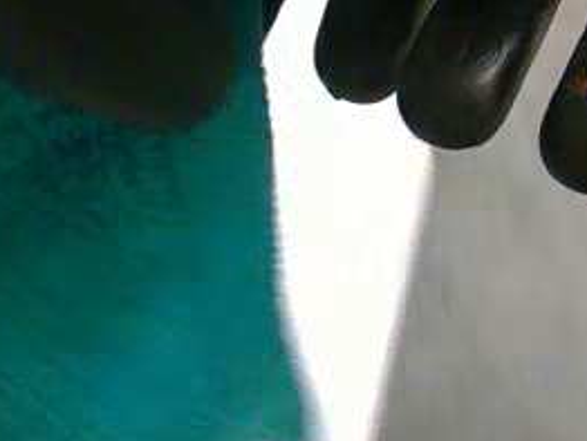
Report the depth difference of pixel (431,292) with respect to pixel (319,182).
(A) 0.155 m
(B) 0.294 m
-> B
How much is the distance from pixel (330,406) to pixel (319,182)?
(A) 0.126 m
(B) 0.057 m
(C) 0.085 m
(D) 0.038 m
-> A
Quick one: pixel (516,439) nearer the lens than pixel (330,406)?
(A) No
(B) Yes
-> A
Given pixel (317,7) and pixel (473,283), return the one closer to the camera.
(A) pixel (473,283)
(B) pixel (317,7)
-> B
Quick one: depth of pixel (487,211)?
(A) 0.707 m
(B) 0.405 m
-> A
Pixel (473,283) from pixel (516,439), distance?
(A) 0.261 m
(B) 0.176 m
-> B
